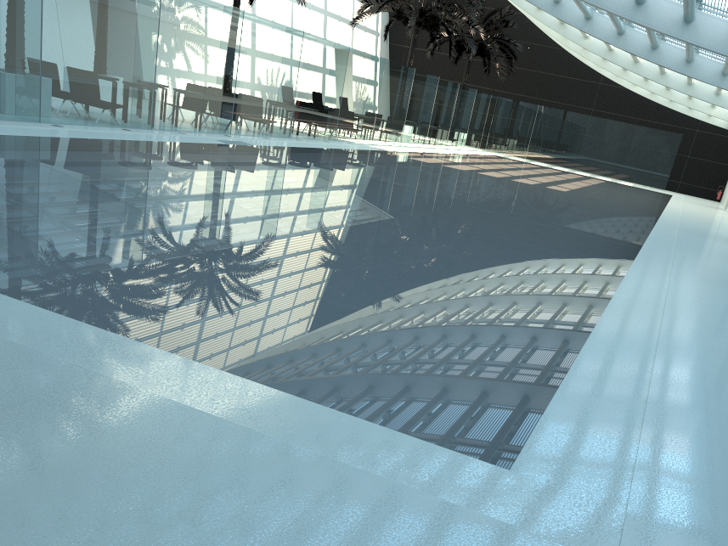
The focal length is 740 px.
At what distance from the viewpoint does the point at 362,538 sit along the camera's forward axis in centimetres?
258

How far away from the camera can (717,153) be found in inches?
1448

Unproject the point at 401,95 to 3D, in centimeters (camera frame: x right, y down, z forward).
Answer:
(133, -612, 2735)

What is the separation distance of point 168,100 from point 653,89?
22.6 metres

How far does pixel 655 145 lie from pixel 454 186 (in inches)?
909

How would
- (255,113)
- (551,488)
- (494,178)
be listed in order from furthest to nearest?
(494,178), (255,113), (551,488)

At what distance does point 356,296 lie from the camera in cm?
611

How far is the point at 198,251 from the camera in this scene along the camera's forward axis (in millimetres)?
6582

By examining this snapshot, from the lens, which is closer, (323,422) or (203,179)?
(323,422)

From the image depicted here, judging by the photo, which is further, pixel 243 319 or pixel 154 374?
pixel 243 319

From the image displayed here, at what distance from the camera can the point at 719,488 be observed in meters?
3.57

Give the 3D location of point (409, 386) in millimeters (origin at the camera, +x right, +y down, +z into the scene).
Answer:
(264, 666, 4312)

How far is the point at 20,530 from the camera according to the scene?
90.4 inches

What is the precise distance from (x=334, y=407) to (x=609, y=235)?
11.3 meters

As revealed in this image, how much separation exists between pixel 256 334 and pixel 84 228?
8.74 ft

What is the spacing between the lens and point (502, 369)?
4.95 m

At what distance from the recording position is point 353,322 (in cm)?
539

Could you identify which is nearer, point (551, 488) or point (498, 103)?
point (551, 488)

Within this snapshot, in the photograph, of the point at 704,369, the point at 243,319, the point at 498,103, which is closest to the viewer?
the point at 243,319

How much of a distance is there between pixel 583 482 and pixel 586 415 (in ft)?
3.22

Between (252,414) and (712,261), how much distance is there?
11.5 metres

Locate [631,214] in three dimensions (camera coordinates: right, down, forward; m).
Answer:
(7.02, -1.52, 19.72)

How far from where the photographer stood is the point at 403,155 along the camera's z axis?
78.7ft
